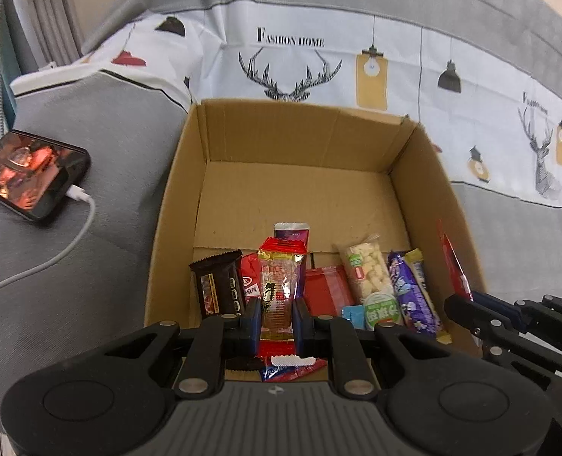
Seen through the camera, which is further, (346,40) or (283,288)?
(346,40)

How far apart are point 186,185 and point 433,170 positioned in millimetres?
276

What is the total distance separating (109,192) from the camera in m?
0.21

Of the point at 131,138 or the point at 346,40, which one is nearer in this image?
the point at 131,138

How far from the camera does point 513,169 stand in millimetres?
456

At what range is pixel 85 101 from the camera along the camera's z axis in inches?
8.99

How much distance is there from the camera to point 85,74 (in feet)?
0.77

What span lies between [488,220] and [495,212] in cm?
3.4

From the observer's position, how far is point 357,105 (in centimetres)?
46.4

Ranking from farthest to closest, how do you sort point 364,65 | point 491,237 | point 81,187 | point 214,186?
point 364,65 → point 491,237 → point 214,186 → point 81,187

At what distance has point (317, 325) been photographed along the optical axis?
10.3 centimetres

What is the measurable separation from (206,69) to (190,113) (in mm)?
215

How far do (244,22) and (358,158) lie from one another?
1.019ft

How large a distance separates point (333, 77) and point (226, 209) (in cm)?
31.9

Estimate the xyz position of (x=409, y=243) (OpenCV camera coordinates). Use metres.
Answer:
(0.163, 0.019, 0.331)

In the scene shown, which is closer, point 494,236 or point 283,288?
point 283,288

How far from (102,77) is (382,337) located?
35.6 centimetres

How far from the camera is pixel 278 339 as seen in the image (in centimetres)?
14.0

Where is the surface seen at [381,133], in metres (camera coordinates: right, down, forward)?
(0.128, -0.121, 0.328)

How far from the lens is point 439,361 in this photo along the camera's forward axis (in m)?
0.06

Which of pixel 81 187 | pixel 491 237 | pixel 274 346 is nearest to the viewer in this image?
pixel 274 346

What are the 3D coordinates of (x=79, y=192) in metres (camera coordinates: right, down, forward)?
(-0.154, -0.028, 0.174)

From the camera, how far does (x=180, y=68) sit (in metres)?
0.34
